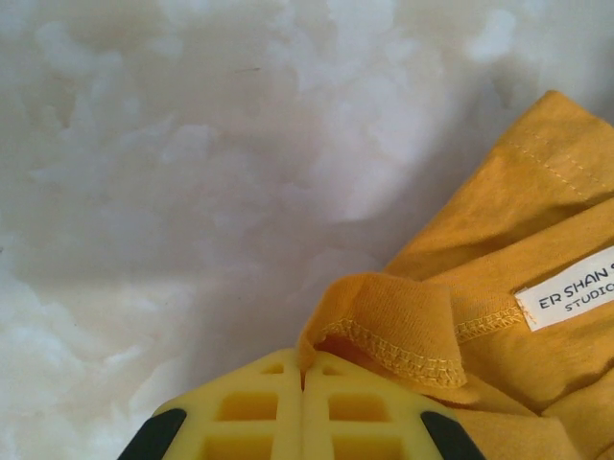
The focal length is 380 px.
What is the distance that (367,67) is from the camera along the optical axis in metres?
0.152

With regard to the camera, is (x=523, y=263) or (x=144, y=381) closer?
(x=523, y=263)

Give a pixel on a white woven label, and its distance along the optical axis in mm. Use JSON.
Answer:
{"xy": [568, 292], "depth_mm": 118}

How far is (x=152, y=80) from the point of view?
0.484ft

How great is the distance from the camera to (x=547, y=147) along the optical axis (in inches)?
4.85

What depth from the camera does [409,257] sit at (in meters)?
0.133

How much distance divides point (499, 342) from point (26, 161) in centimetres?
18.4

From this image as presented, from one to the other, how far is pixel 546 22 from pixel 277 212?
13.9cm

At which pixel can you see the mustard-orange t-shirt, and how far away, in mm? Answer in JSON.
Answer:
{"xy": [537, 220], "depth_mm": 125}

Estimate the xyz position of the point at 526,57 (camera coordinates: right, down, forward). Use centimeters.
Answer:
(9.5, -7.4, 15.6)

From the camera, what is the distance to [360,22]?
153mm

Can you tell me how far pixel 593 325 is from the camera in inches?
4.79

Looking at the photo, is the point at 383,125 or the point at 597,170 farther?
the point at 383,125

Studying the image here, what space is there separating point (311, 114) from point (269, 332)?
3.46 inches

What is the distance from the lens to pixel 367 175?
0.151m

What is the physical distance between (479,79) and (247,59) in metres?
0.096

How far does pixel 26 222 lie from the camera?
14.4cm

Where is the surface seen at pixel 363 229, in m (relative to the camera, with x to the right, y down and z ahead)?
(0.025, -0.001, 0.151)
